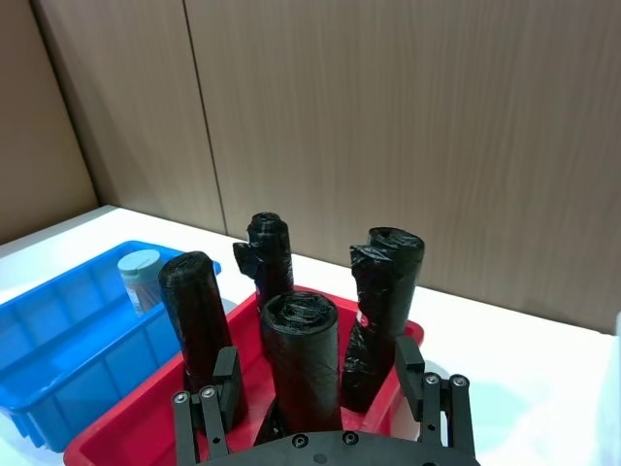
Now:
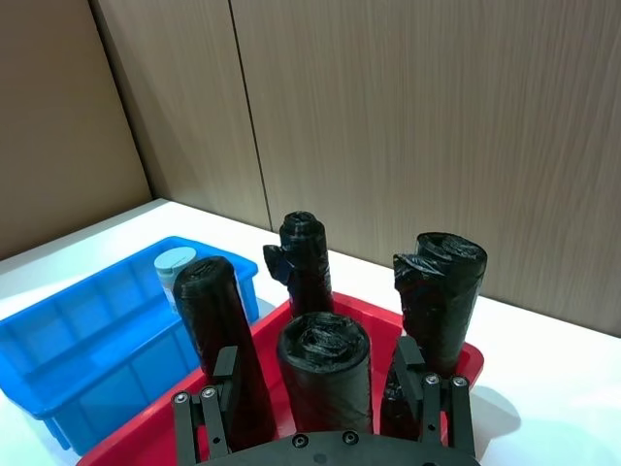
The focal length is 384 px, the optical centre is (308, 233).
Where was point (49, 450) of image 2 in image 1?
[18, 450]
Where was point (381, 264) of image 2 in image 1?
[331, 262]
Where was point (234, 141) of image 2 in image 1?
[189, 148]
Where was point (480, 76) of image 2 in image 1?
[415, 96]
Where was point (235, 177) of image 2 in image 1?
[189, 182]
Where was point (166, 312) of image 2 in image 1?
[130, 312]
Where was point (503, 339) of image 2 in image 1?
[438, 320]
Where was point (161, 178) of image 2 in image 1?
[109, 184]
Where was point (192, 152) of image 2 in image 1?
[144, 159]
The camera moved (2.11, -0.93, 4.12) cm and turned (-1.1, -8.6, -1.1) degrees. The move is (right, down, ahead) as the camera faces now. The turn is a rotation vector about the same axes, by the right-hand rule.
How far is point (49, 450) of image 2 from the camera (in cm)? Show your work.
Match in image 1: (18, 450)
Lens distortion: small
Corrected for the turn = (18, 450) rotated by (1.1, 8.6, 1.1) degrees = (99, 416)
Shift in x = 99 - 49 = 50 px
Pixels from centre = 99 - 308 = -209 px
Depth = (focal length * move right - pixels from centre * move ahead) / shift = (384 * 2.11 - (-209) * 4.12) / 50 = (810.24 - (-861.08)) / 50 = 1671.32 / 50 = 33.4 cm
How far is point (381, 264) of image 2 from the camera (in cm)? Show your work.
Match in image 1: (331, 262)
Lens distortion: small
Corrected for the turn = (331, 262) rotated by (1.1, 8.6, 1.1) degrees = (389, 256)
Shift in x = 389 - 381 = 8 px, too small to triangulate
Depth by eye ≈ 54.2 cm
